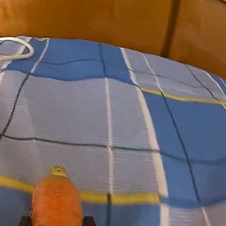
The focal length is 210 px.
Seen from the camera, of pixel column 4, row 160 and pixel column 12, row 48 the further one is pixel column 12, row 48.
Seen from the camera, of pixel column 77, row 35 and pixel column 25, row 138 the further one is pixel column 77, row 35.
Seen from the camera, of pixel column 122, row 137 and pixel column 39, row 34 the further one is pixel column 39, row 34.
